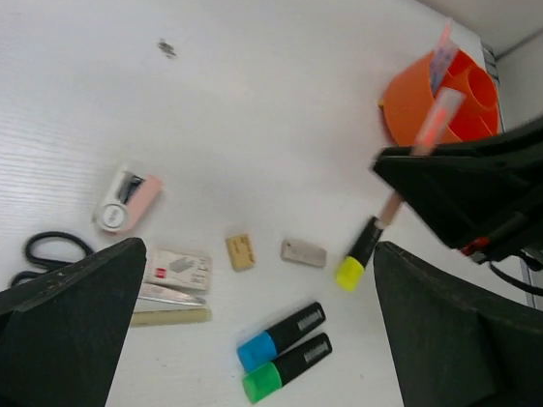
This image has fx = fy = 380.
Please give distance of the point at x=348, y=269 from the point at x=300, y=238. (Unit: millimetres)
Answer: about 68 mm
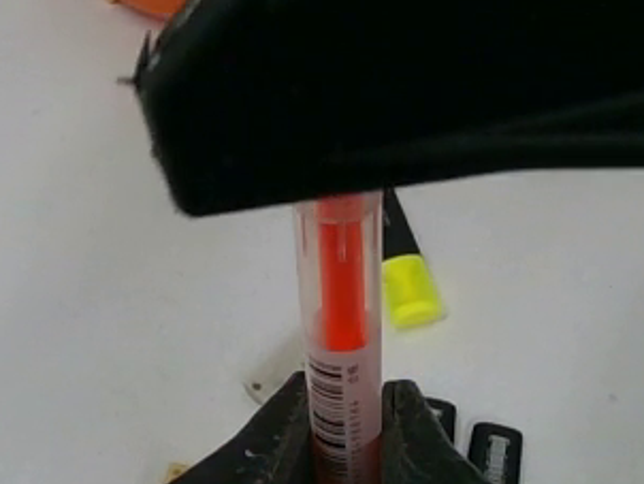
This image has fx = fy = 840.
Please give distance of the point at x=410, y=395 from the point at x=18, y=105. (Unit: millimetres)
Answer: about 392 mm
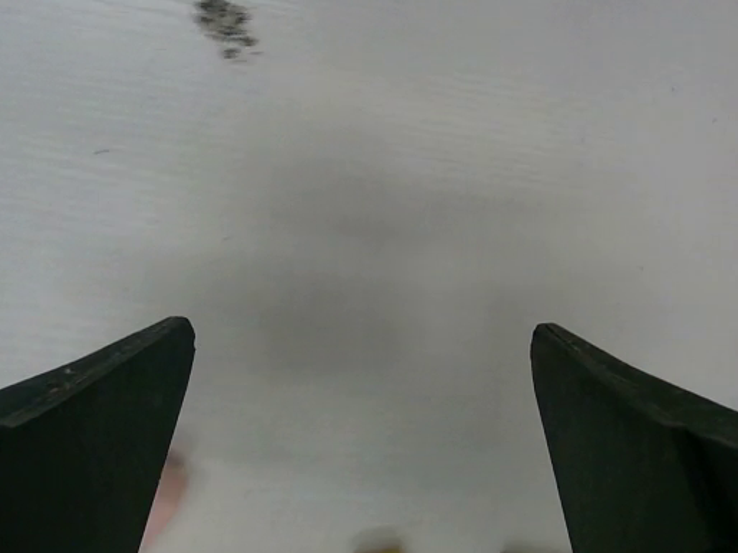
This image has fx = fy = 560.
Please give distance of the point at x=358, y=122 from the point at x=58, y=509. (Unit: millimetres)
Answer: about 133 mm
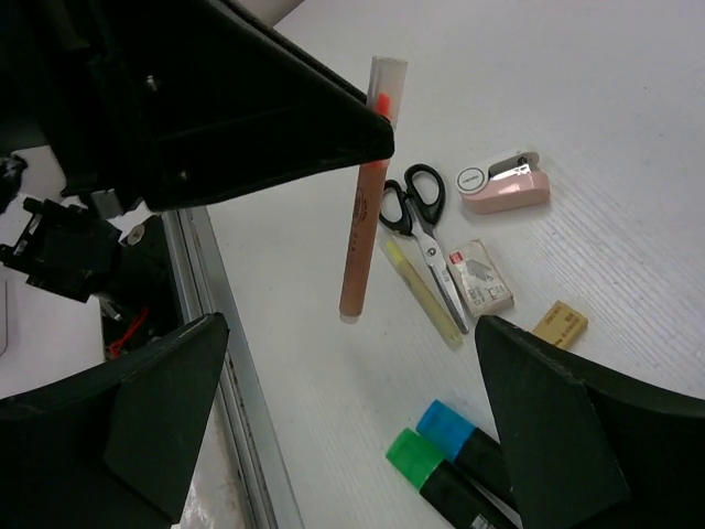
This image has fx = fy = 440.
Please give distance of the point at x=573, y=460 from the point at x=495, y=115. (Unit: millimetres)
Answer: about 355 mm
